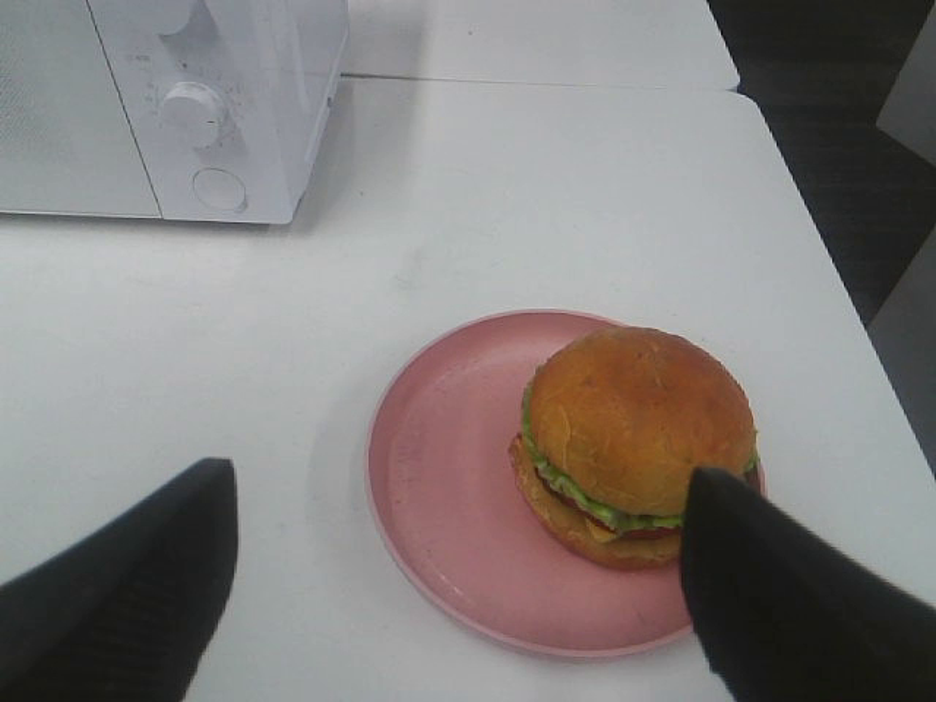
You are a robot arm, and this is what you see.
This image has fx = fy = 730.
I need to move sideways to line up with the burger at (639, 440), and the move is 7.6 centimetres to the right.
The Euclidean distance from the gripper fingertips to the pink plate at (440, 484) is 27.7 centimetres.
Along where the gripper points, the separation between its tips and the burger at (639, 440) is 16.9 centimetres.
